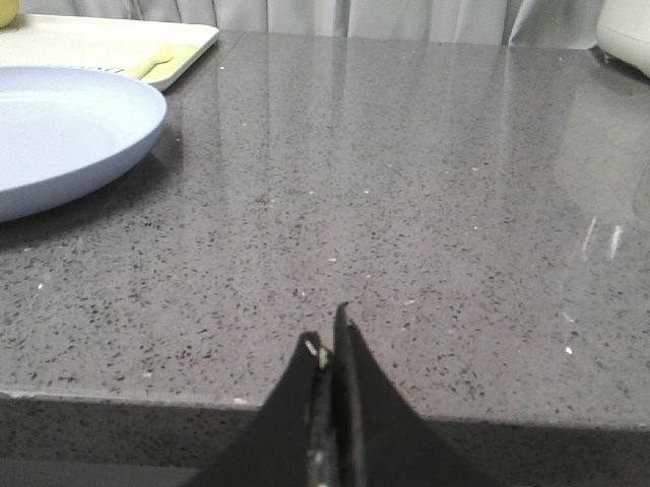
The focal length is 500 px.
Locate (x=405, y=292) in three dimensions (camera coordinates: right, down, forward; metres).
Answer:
(0.039, 0.028, 0.231)

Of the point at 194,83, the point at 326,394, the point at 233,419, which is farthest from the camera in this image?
the point at 194,83

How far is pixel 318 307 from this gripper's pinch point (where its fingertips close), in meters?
0.102

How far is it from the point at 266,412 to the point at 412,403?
112mm

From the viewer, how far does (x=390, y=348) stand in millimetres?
200

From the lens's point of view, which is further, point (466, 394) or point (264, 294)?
point (264, 294)

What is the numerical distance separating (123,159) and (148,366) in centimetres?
13.3

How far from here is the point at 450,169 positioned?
0.348m

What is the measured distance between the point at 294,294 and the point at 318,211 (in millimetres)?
77

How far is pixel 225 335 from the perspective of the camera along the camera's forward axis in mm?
202

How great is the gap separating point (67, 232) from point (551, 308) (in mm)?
239

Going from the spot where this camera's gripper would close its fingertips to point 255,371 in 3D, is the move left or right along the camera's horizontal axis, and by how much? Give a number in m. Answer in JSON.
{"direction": "left", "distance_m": 0.028}

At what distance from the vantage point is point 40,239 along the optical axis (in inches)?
9.94

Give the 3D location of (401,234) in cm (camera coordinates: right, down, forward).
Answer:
(4.4, 0.2, 27.3)

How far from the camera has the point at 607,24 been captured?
0.605 m

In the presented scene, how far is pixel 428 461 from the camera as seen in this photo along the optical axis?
66 millimetres

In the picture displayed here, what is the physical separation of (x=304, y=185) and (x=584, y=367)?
0.607ft

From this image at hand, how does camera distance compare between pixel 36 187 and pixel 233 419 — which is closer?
pixel 233 419

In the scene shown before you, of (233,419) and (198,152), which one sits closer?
(233,419)

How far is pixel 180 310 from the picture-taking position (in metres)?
0.212

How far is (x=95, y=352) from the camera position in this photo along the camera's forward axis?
19.1 centimetres

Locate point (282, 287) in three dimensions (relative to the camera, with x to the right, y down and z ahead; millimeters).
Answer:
(-18, 26, 229)

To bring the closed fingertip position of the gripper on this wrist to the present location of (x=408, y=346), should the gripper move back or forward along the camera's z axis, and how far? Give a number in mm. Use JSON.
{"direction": "forward", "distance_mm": 85}

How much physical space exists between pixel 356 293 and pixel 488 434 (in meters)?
0.079

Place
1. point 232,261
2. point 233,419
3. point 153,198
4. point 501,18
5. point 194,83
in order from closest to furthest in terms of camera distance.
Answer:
point 233,419 < point 232,261 < point 153,198 < point 194,83 < point 501,18

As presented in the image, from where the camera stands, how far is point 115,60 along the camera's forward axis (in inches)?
20.83

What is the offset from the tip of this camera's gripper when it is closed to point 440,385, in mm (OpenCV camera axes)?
(41, 25, 70)
